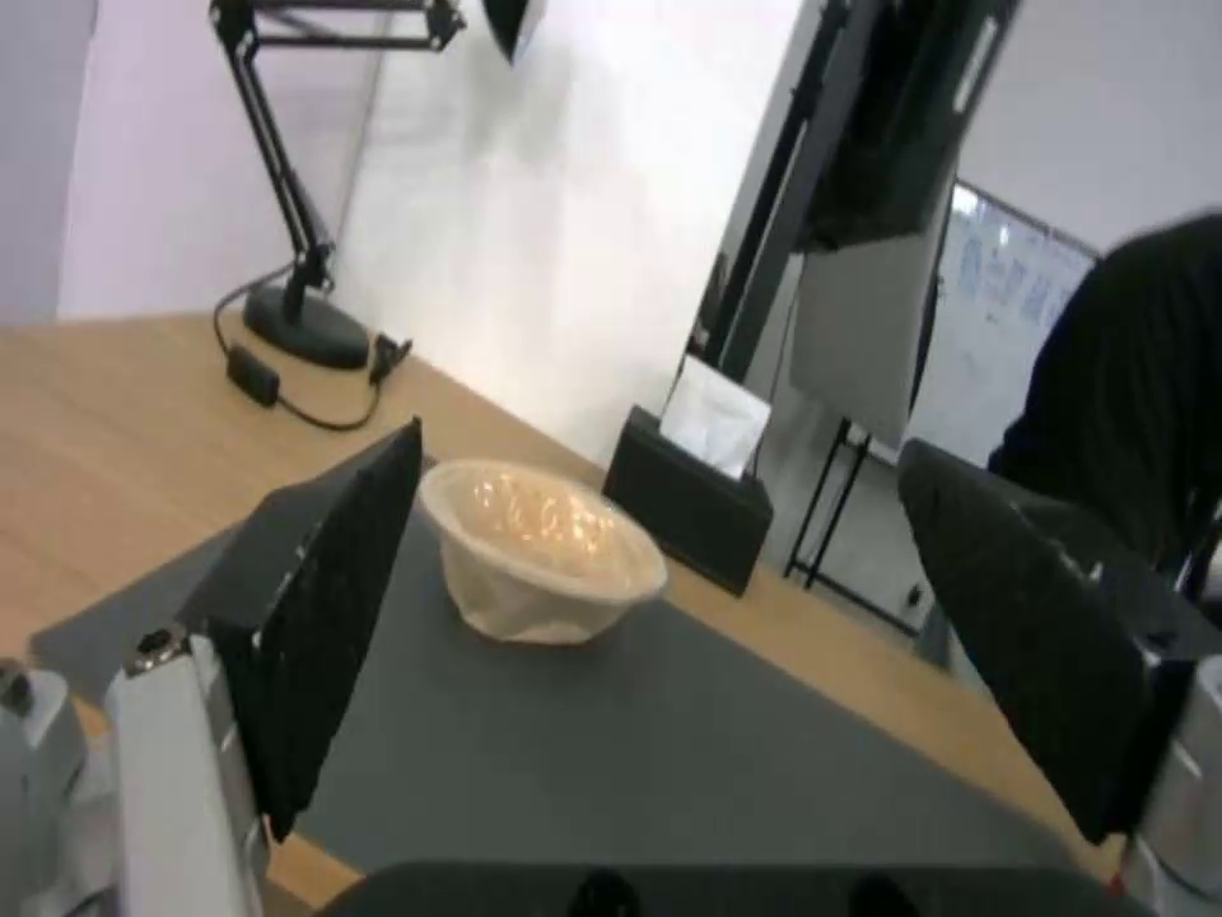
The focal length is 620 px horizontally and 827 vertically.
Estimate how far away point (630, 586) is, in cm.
49.8
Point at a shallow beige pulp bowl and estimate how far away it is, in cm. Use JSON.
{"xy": [549, 526], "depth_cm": 53.0}
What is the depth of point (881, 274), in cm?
177.2
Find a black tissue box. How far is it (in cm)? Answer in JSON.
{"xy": [710, 520], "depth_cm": 73.9}
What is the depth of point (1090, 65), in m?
2.60
